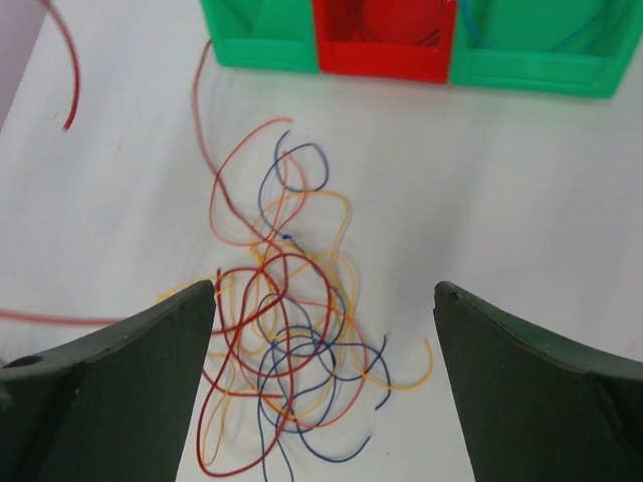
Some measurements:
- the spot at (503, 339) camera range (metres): 0.089
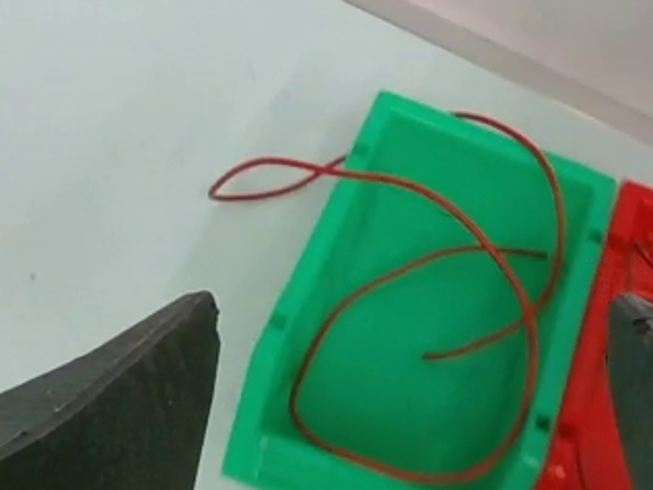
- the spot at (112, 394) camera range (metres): 0.103
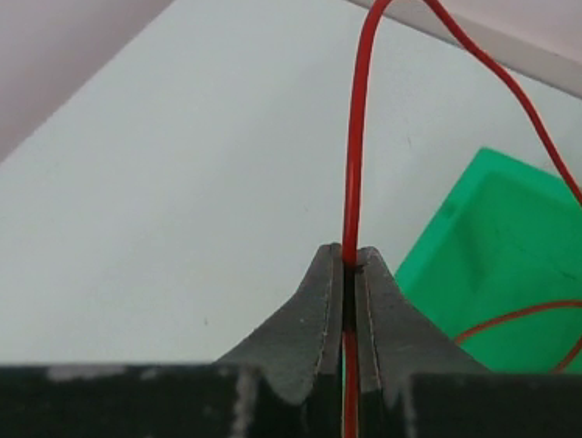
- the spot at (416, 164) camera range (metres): 0.370
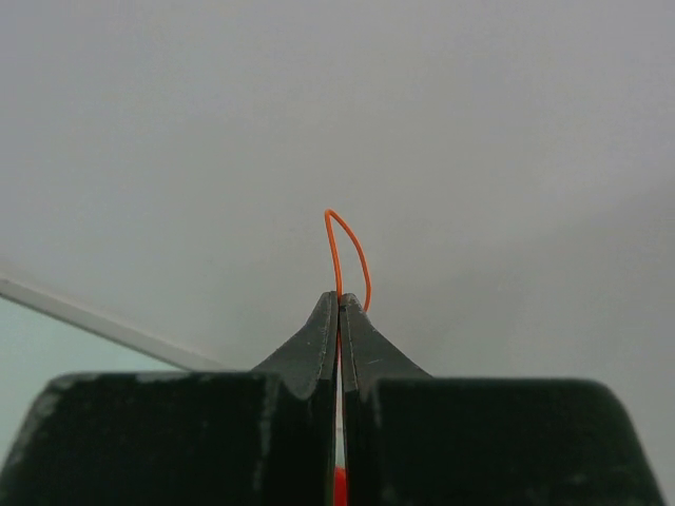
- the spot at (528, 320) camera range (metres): 0.355
